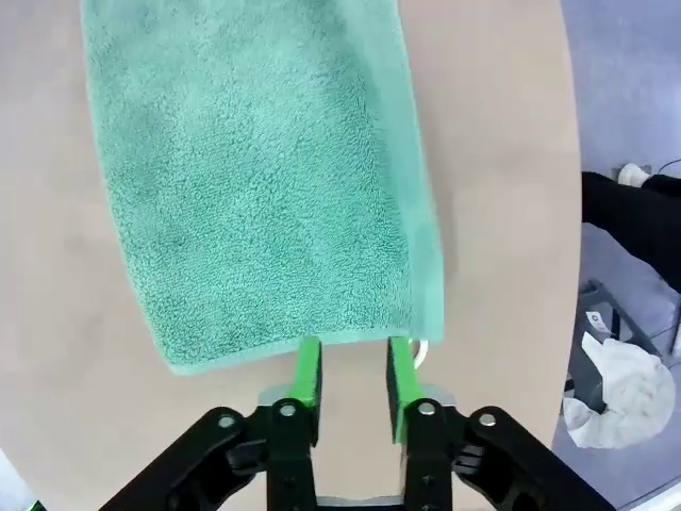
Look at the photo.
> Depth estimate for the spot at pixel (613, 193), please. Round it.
~30 in
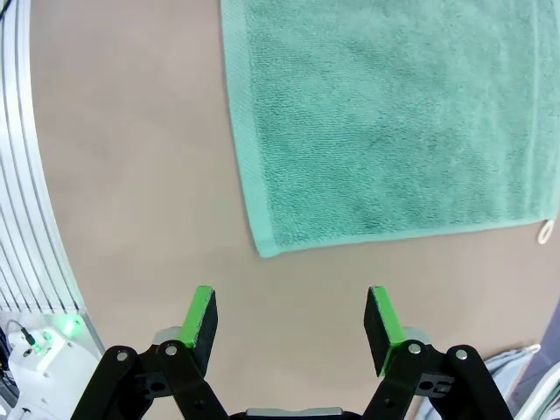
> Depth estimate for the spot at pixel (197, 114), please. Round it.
~8 in
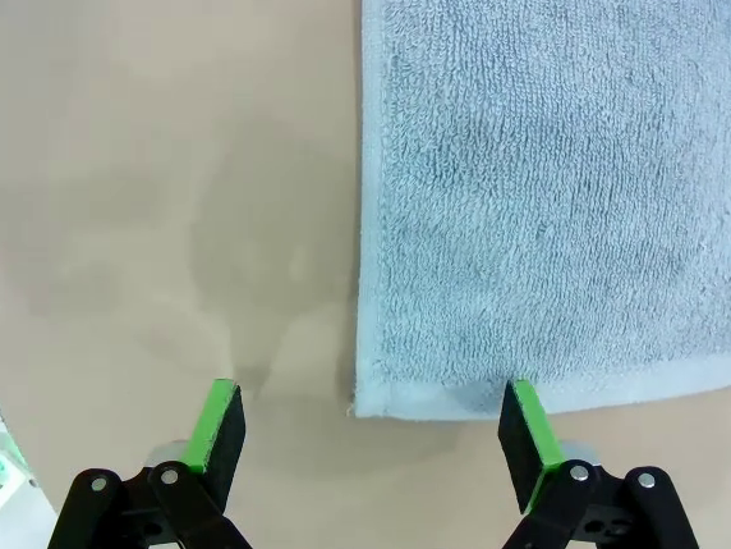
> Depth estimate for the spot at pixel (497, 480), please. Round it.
~7 in
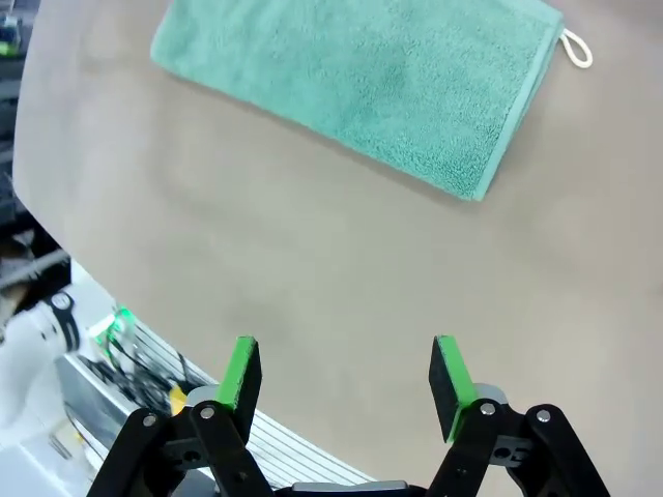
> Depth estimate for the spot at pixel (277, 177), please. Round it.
~13 in
